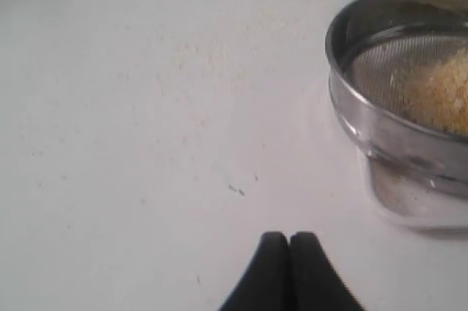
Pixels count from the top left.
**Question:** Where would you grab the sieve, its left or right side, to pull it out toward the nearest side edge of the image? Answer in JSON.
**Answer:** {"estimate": "right"}

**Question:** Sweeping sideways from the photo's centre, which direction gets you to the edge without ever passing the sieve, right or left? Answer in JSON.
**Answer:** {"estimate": "left"}

